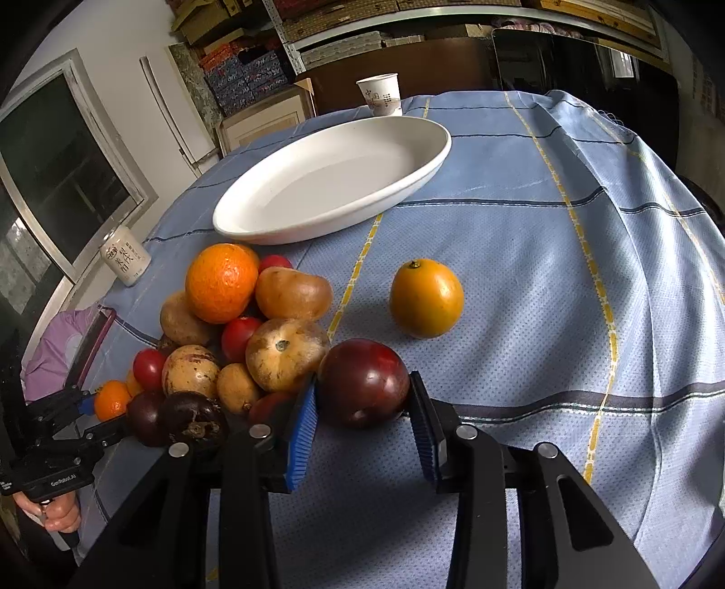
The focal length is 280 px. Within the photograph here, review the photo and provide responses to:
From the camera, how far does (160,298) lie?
266 millimetres

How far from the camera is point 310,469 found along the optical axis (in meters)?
0.116

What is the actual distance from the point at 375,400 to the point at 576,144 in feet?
1.063

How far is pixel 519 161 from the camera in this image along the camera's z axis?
0.227 meters

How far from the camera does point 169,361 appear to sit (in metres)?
0.141

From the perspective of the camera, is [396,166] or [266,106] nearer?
[396,166]

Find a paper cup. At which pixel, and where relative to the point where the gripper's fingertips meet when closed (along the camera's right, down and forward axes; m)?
[381,95], offset (0.027, -0.398, 0.242)

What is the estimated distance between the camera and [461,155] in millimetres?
258

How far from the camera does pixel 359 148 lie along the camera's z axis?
31.7 cm

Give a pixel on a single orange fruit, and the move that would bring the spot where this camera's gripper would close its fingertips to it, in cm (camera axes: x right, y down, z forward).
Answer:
(426,298), offset (2.7, -4.1, -0.7)

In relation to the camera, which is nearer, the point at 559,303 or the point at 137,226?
the point at 559,303

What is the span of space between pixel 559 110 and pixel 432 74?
919mm

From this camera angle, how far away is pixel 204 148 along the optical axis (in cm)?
125.6

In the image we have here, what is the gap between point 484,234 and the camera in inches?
6.98

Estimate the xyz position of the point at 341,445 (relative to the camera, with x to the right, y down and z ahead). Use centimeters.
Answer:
(-1.1, 6.4, 12.1)

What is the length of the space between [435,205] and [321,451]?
0.195 meters

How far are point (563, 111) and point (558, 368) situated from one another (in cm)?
44.4

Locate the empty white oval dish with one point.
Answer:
[335, 177]

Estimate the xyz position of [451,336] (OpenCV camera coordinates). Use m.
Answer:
(0.046, 0.014, 0.141)

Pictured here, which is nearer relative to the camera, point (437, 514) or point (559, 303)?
point (437, 514)

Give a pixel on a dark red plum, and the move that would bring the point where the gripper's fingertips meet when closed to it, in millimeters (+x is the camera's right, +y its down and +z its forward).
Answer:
(364, 383), offset (-1, -9, -28)
